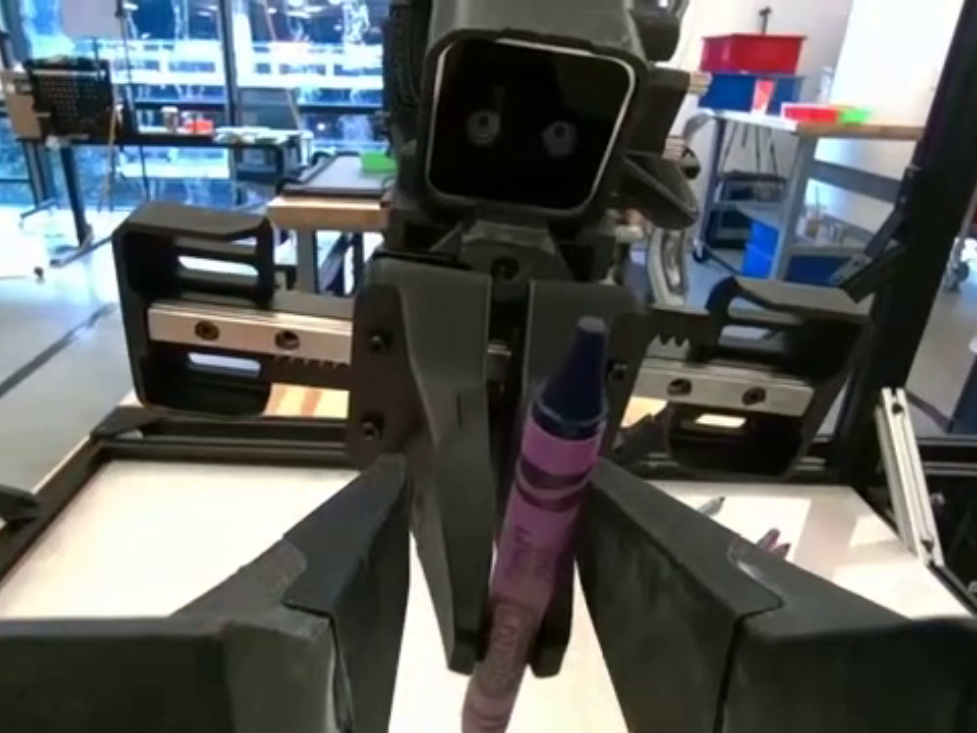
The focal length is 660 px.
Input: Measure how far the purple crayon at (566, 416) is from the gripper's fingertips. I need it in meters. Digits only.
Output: 0.030
